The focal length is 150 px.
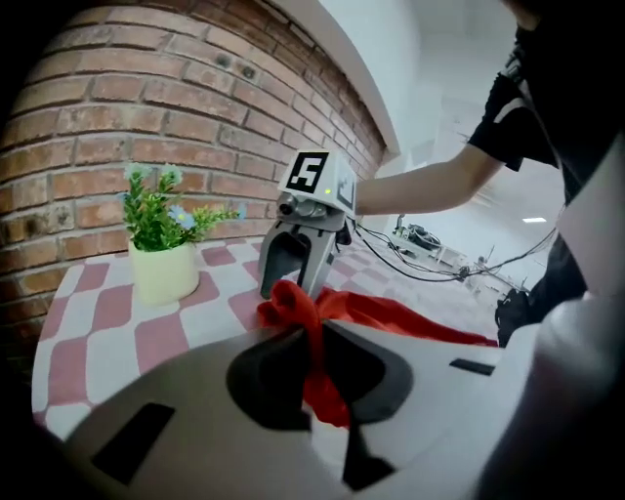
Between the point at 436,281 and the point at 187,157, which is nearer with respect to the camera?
the point at 187,157

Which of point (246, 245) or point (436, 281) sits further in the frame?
point (436, 281)

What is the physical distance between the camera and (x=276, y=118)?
32.5 cm

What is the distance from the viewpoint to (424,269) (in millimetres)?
654

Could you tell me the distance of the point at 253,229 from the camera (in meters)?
0.43

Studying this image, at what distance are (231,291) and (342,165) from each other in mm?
240

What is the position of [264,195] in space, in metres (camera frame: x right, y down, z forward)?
(-0.143, -0.160, 0.415)

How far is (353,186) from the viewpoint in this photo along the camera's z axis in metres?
0.18

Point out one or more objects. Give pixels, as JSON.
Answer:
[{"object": "brick wall", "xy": [146, 99]}]

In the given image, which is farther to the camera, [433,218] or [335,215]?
[433,218]

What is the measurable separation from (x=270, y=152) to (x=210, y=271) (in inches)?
13.66

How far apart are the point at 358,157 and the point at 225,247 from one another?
2.600 feet

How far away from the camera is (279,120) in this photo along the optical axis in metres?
0.33

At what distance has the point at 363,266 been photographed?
0.48 m

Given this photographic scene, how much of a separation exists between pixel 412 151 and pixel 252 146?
1171mm

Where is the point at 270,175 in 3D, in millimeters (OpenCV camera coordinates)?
(-121, -219, 402)

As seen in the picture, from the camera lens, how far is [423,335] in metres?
0.20

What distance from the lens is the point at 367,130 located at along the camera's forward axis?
67.1 cm
